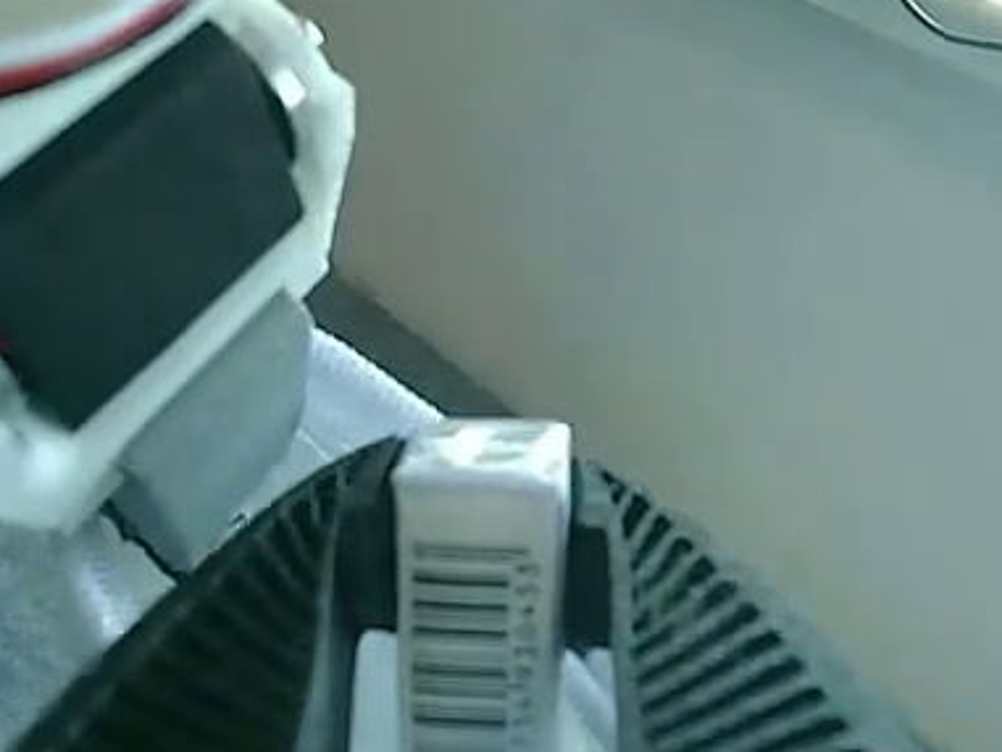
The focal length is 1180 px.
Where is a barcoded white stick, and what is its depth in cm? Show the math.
Position in the image: (479, 485)
Edges: (398, 653), (561, 653)
Span in the image = 561 - 398 = 163 px
Physical span ≈ 1.6 cm
Distance = focal length × physical span / span in the image = 1180 × 1.6 / 163 = 11.6 cm
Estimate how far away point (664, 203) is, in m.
0.536
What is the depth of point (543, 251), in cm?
58.3
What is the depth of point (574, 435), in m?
0.573
